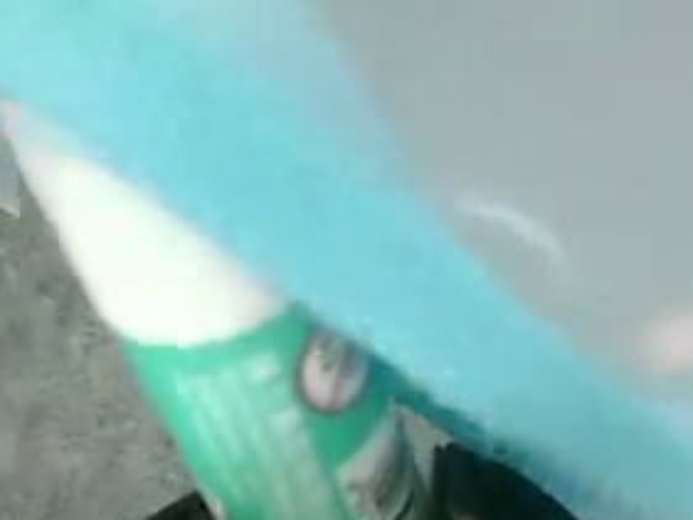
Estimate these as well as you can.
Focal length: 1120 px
the point at 223,496 distance to camera (centimetres) = 11
far object the point at 526,183 vs the point at 112,136 = point at 526,183
sensor-to-point at 55,363 distance (centimetres) = 22
depth of the point at 33,398 (centimetres) = 23
the point at 376,511 distance from lens (centimetres) = 12
